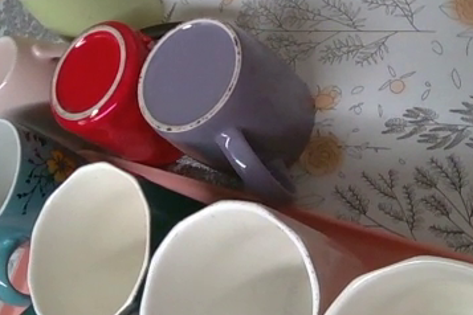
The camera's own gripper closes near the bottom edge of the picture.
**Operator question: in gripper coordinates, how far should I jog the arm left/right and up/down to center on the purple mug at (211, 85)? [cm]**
Move the gripper 1.5 cm left and 4.1 cm down.

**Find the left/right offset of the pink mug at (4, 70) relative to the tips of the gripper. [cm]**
Just about 16.9 cm left.

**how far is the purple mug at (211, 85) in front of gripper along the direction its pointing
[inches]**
Roughly 7.7 in ahead of the tips.

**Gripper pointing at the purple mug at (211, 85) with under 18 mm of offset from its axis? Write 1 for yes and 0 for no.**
0

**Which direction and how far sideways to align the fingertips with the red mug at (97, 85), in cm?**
Approximately 9.3 cm left.

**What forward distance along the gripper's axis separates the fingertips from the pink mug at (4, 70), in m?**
0.279 m from the fingertips.

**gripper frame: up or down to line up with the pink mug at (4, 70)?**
For pointing at the pink mug at (4, 70), the required vertical shift in the gripper frame is down.

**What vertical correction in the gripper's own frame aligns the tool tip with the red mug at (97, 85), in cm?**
For the arm to point straight at the red mug at (97, 85), its up/down shift in the gripper frame is 6.2 cm down.

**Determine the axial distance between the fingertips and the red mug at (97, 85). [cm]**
Roughly 24.6 cm.

